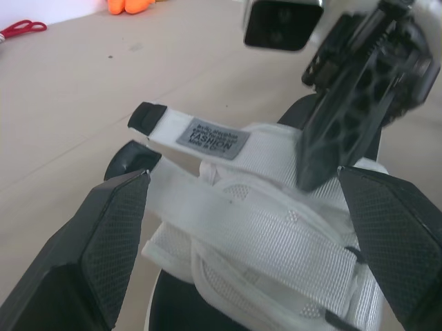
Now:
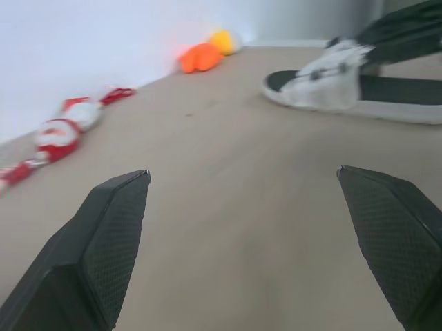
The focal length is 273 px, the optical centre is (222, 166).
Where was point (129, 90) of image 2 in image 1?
[40, 25]
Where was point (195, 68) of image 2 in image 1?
[123, 10]
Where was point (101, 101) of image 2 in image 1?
[1, 33]
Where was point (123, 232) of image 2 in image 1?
on the gripper
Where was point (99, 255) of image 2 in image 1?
on the gripper
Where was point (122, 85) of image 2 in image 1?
[30, 16]
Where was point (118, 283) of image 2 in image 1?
on the gripper
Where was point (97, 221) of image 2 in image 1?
on the gripper
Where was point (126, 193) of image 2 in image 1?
on the gripper
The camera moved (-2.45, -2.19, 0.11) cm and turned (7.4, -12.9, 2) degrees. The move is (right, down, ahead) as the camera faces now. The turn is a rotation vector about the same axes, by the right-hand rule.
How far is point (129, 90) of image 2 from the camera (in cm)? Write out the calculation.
Same point in image 1: (40, 25)
Lens distortion: small
With the camera's turn undone = (40, 25) rotated by (-7.4, 12.9, -2) degrees = (121, 84)
Disparity in x = 121 - 129 = -8 px, too small to triangulate
Estimated depth ≈ 68.1 cm
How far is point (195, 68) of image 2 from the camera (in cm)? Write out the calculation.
Same point in image 1: (123, 10)
Lens distortion: small
With the camera's turn undone = (123, 10) rotated by (-7.4, 12.9, -2) degrees = (188, 63)
Disparity in x = 188 - 195 = -7 px, too small to triangulate
Estimated depth ≈ 76.1 cm
